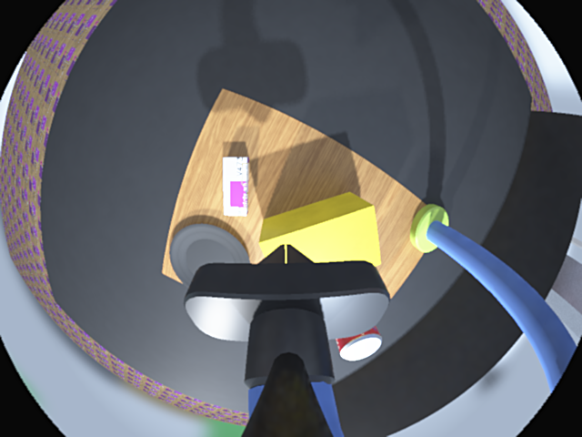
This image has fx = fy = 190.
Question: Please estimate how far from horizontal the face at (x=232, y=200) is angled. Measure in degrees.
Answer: 0

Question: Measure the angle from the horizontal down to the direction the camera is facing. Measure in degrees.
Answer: 71

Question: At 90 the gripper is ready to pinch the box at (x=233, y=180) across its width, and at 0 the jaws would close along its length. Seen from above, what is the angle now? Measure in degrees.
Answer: 86

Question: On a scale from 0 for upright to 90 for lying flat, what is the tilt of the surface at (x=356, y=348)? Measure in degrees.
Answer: 89

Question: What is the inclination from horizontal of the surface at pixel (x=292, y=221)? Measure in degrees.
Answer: 90

